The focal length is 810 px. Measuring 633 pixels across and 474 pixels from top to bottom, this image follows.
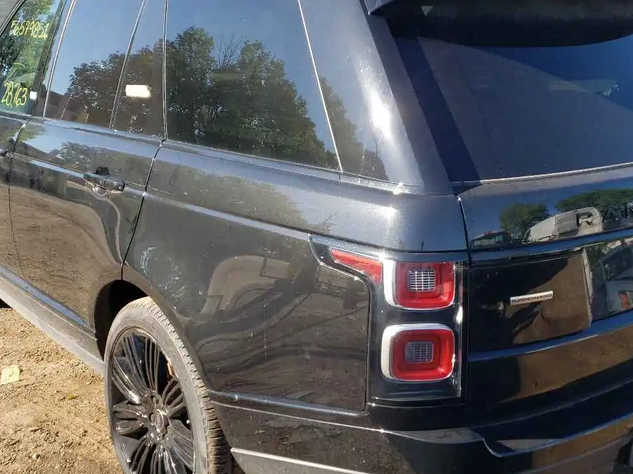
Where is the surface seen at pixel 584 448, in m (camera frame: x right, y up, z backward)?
(0.77, -0.61, -2.28)

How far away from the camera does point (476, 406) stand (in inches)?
84.1

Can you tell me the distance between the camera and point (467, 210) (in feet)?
6.75

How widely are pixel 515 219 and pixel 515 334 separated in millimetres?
308

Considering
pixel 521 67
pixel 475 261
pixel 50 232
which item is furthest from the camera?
pixel 50 232

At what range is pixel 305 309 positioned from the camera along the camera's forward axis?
2.26 meters

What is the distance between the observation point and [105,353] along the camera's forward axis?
3.22m

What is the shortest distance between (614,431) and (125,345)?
1756 millimetres

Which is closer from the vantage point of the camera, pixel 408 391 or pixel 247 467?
pixel 408 391

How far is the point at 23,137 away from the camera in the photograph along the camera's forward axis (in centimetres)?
378

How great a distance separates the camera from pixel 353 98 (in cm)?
227

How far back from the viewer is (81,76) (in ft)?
11.6

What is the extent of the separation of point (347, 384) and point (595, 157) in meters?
1.00

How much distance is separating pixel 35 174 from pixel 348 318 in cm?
201

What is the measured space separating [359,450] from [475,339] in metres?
0.47

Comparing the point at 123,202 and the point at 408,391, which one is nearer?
the point at 408,391

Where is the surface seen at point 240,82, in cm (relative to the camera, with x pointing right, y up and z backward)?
(-25, 51, -268)

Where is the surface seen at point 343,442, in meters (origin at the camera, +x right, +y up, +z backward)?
(0.08, -0.58, -2.27)

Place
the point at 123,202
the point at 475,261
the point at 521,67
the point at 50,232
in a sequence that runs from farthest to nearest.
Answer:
the point at 50,232 > the point at 123,202 > the point at 521,67 > the point at 475,261

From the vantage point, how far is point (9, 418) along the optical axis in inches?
156

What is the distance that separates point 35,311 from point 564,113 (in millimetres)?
2691

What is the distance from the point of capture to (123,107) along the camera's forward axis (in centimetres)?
319

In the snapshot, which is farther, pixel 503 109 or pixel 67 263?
pixel 67 263
